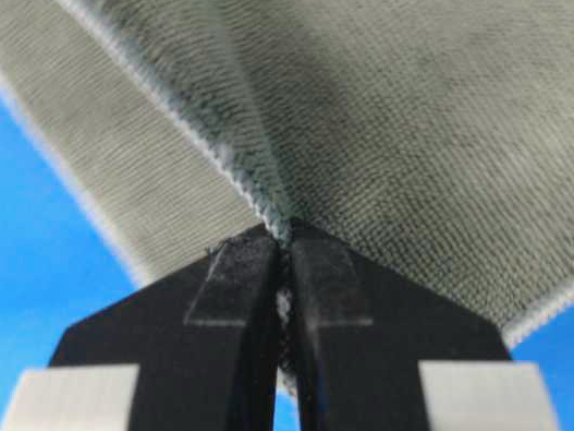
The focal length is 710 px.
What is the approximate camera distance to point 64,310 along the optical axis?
0.759 ft

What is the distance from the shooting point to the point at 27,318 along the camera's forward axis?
0.233 m

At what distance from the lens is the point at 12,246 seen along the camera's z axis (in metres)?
0.229

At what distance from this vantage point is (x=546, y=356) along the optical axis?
0.217m
